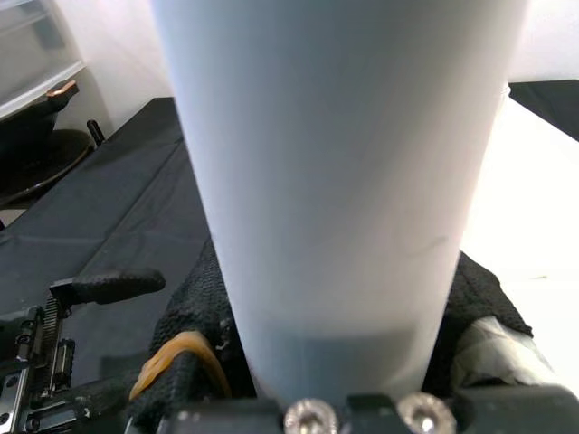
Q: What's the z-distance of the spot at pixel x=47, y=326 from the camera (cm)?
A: 17.5 cm
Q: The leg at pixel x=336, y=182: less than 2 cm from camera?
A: no
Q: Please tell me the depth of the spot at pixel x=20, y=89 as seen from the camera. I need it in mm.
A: 552 mm
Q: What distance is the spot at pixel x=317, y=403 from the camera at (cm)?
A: 5.8 cm
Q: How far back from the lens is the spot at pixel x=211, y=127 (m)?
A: 0.050 m
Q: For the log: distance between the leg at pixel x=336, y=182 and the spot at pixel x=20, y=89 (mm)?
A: 677 mm
